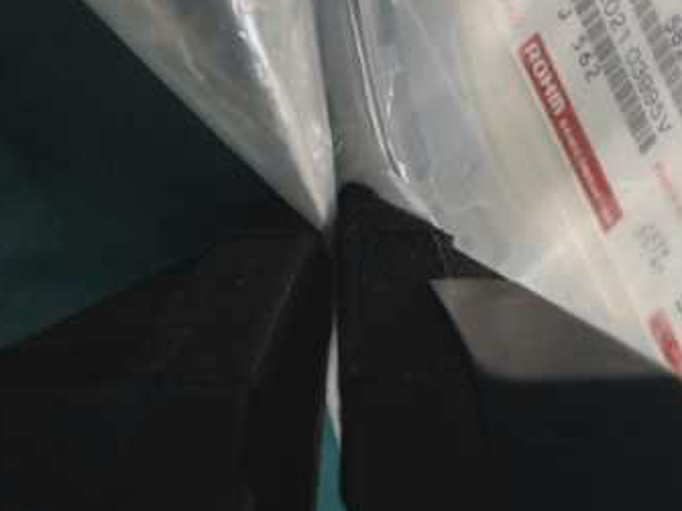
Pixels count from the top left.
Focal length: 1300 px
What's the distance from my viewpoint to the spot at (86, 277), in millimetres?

161 millimetres

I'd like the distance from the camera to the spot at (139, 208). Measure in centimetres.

16.6 centimetres

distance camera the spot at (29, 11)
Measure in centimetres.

15.8 centimetres

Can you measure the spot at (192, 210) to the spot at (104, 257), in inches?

0.5 inches

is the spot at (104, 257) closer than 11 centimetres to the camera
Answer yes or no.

No

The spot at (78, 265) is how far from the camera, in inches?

6.2 inches

